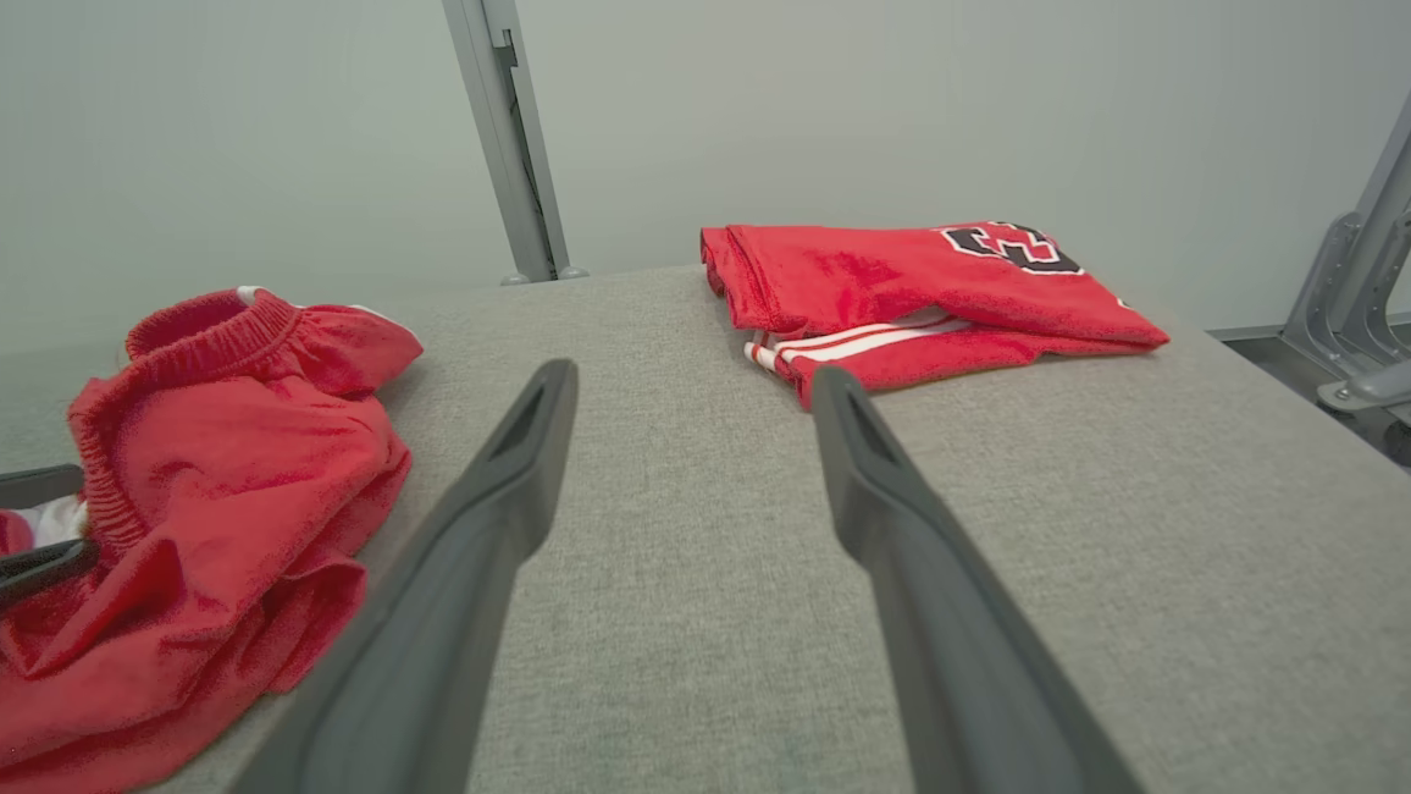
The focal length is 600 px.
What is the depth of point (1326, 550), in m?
0.19
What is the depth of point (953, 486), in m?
0.22
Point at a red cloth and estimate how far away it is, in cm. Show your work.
Location: (913, 307)
Opposite edges: (731, 316), (1132, 311)
Size in pixels = √((1132 − 731)² + (316 − 311)²) = 401 px
Physical size ≈ 20.4 cm
Distance = focal length × physical size ÷ size in pixels = 600 × 20.4 ÷ 401 = 30.5 cm
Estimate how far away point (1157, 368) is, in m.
0.28
